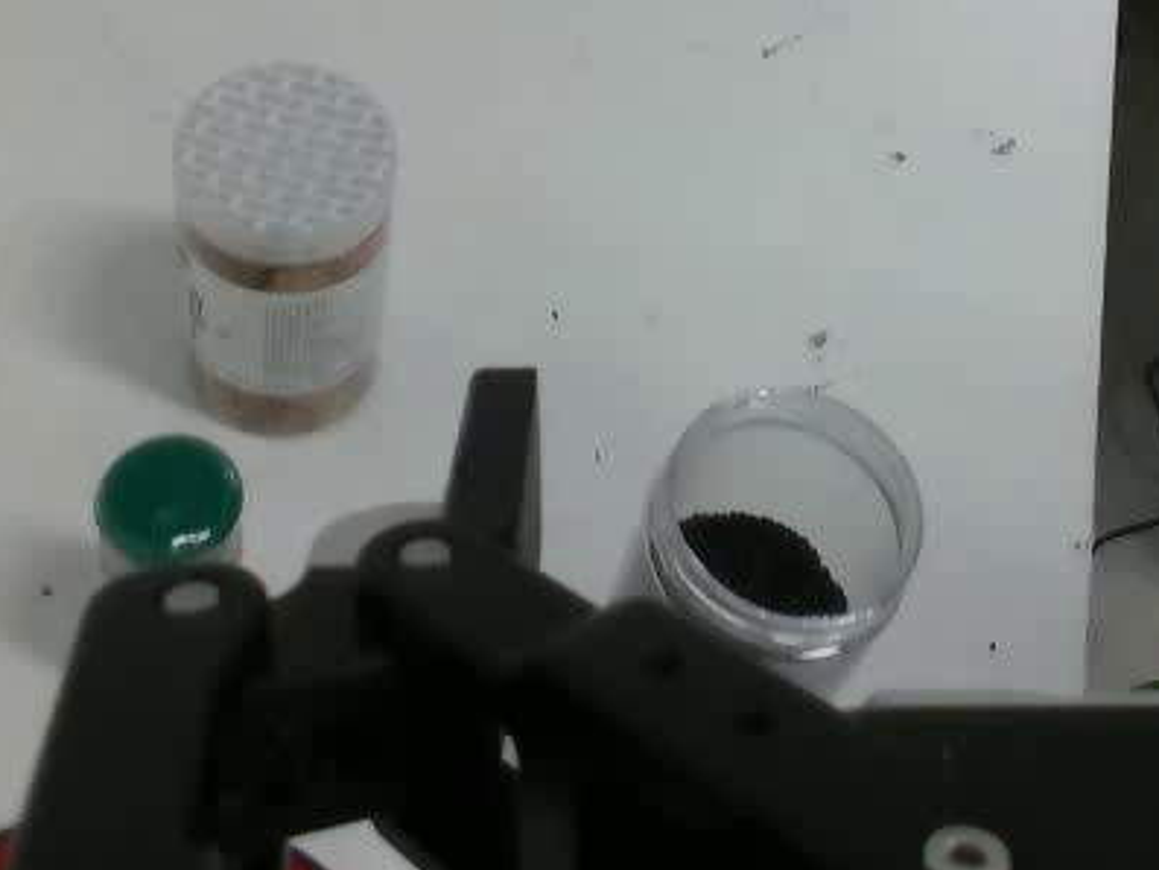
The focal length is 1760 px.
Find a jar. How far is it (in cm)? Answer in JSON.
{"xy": [284, 150], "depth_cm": 51.2}
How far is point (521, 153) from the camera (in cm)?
67.8
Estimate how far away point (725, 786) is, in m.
0.10
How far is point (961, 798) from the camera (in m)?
0.10
